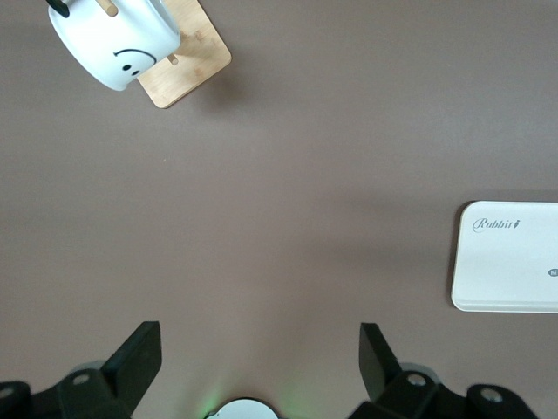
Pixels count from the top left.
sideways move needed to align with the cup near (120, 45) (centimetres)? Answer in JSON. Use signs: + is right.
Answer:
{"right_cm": -14.2}
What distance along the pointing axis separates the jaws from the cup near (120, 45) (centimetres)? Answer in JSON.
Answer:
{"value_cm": 17.1}
